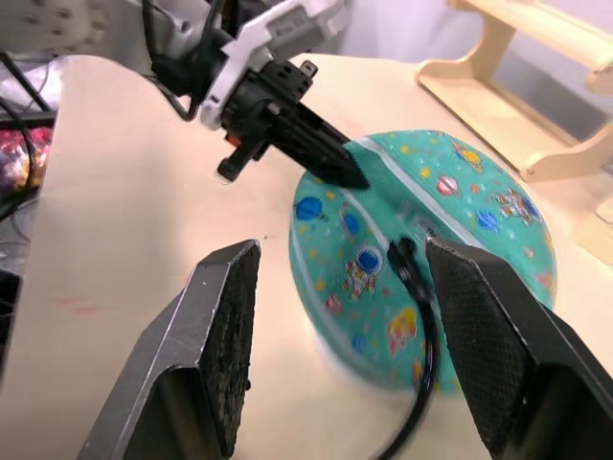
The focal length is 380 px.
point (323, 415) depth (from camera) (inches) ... 10
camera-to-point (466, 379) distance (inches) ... 3
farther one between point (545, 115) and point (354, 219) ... point (545, 115)
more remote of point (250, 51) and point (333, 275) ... point (333, 275)
